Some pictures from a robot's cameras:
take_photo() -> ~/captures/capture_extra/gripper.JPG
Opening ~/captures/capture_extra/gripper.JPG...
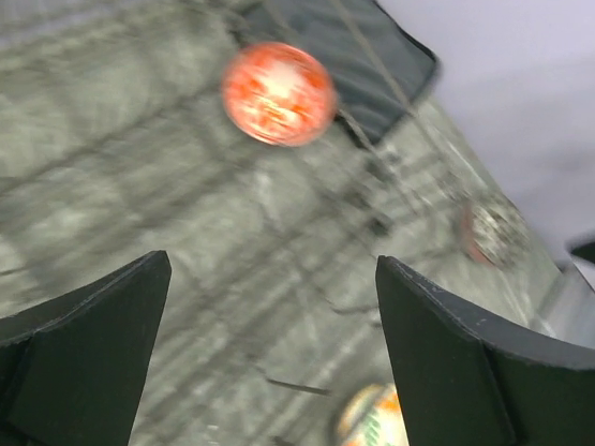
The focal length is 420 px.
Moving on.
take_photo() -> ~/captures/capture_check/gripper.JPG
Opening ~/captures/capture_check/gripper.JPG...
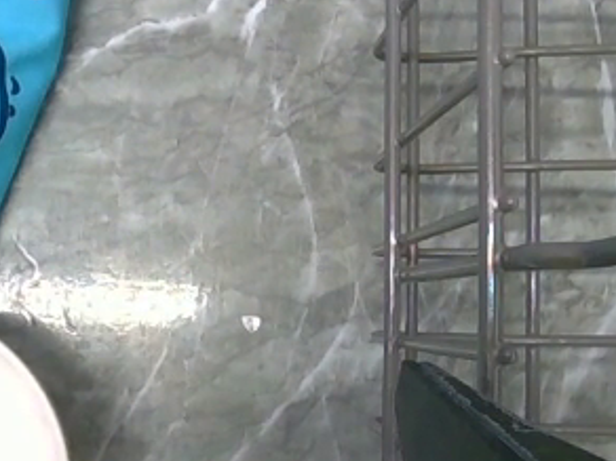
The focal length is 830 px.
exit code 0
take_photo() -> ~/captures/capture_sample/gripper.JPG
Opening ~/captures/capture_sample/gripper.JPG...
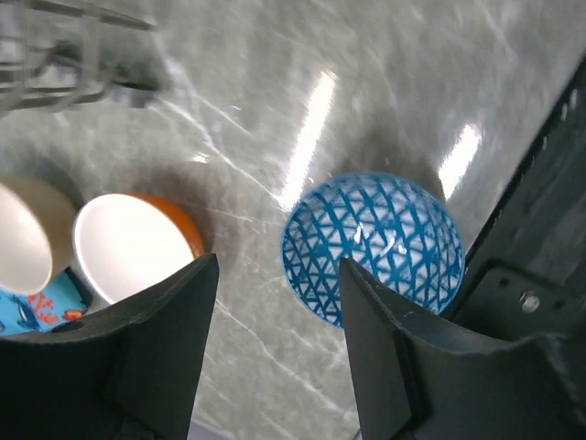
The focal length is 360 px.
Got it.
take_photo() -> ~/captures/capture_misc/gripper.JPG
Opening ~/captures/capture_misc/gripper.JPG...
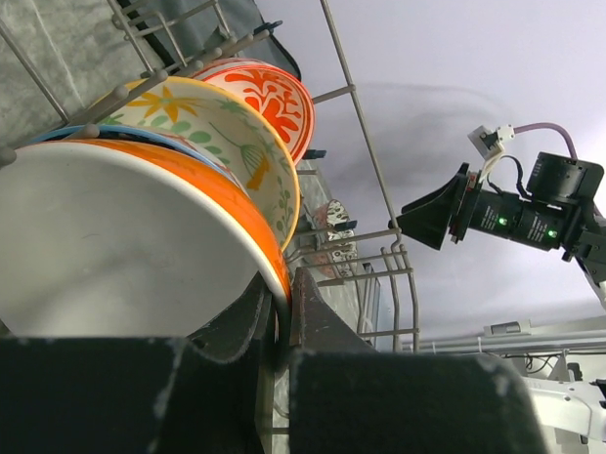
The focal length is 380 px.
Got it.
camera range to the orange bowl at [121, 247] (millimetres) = 158
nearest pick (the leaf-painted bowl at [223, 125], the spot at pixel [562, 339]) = leaf-painted bowl at [223, 125]
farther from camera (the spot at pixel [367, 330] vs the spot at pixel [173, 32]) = spot at pixel [367, 330]
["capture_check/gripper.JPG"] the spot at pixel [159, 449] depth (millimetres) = 305
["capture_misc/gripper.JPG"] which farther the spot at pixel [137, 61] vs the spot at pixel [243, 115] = spot at pixel [137, 61]
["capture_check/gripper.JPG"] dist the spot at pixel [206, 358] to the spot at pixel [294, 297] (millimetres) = 41
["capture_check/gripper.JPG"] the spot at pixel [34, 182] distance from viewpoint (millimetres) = 312
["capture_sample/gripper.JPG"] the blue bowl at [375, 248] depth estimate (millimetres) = 281
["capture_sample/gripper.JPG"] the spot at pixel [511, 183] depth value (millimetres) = 246
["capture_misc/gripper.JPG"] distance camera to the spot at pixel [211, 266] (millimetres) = 159
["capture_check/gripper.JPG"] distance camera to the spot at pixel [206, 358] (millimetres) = 312
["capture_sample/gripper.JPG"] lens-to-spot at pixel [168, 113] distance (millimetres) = 299
